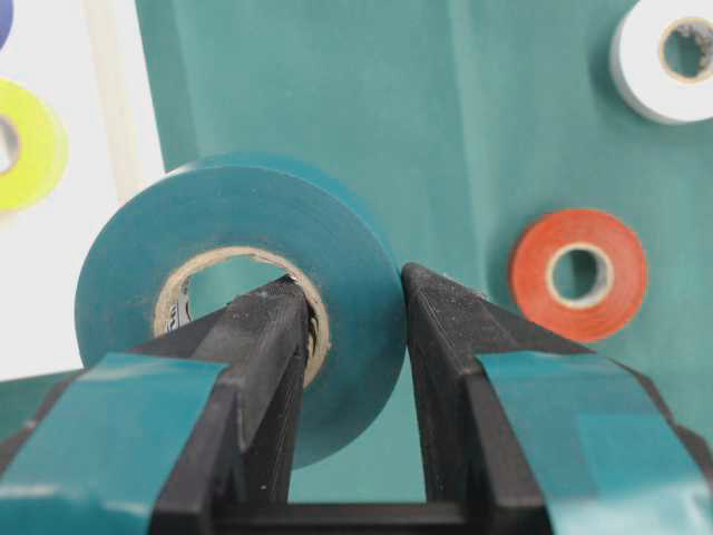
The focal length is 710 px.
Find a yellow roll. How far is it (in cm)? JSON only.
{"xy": [33, 169], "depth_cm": 40.4}
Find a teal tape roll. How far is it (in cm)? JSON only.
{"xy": [273, 205], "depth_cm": 14.2}
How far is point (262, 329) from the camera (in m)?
0.120
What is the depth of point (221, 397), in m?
0.085
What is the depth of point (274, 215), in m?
0.143
